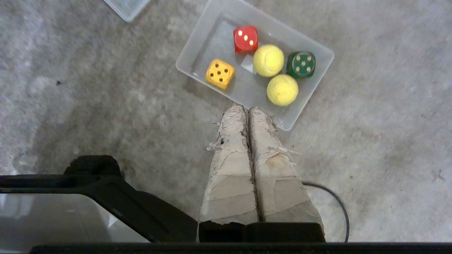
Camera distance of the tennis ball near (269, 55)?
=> 45.3 centimetres.
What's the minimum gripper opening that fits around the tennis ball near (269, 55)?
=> 6.2 centimetres.
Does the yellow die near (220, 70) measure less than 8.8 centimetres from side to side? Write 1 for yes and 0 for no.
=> 1
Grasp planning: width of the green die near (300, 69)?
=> 5.5 centimetres.
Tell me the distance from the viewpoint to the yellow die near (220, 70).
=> 47.0 centimetres.
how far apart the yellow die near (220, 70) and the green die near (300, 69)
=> 16.3 centimetres.
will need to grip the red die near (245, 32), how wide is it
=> 4.7 centimetres.
